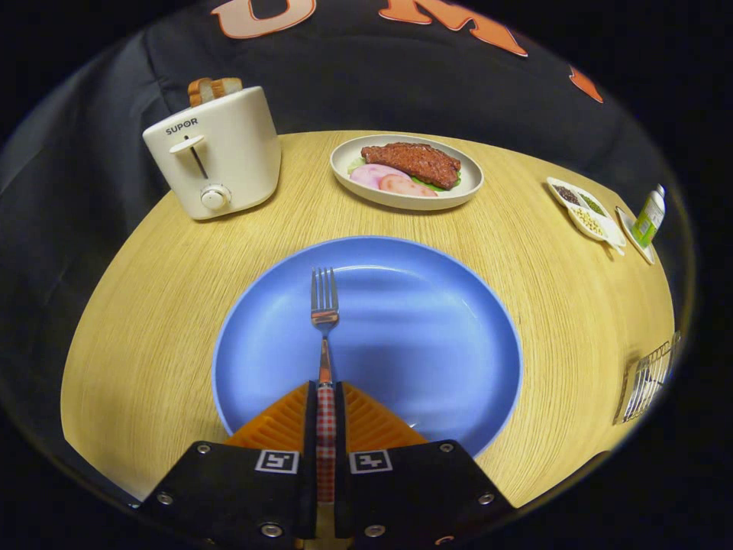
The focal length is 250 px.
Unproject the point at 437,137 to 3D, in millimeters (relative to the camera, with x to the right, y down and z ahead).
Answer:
(162, -332, 440)

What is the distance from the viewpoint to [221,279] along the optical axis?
210mm

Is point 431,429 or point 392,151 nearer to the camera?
point 431,429

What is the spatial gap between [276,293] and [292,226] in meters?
0.112

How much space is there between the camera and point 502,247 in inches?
9.46

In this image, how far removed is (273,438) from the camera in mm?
74

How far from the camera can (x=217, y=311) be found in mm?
187

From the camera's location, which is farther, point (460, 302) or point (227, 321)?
point (460, 302)

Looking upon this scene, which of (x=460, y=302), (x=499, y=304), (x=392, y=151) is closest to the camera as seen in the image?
(x=499, y=304)

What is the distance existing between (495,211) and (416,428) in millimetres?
282

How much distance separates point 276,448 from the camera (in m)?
0.067

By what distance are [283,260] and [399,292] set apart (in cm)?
9.2

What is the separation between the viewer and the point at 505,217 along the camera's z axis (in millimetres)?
272

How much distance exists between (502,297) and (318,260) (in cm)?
16.7

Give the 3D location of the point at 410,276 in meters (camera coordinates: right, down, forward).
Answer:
(0.036, 0.001, 0.199)

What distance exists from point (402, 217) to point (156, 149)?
0.282 meters

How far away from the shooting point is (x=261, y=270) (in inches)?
8.54

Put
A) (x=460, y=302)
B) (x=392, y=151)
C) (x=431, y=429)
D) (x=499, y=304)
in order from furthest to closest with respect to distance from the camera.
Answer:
(x=392, y=151), (x=460, y=302), (x=499, y=304), (x=431, y=429)

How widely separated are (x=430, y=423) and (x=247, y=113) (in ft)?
1.115

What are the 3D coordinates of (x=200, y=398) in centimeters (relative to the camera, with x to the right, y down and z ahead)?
(-12.2, 10.8, 13.6)

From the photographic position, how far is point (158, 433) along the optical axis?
10.7cm

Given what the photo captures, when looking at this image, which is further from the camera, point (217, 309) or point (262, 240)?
point (262, 240)

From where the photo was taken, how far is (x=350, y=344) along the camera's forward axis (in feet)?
0.544
